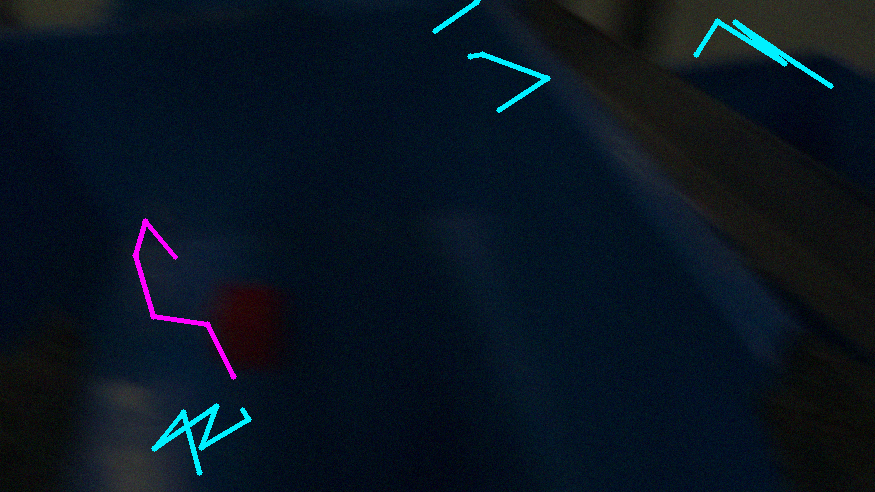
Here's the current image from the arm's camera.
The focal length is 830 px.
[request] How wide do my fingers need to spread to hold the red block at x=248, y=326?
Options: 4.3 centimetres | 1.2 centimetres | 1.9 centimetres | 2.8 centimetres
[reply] 4.3 centimetres
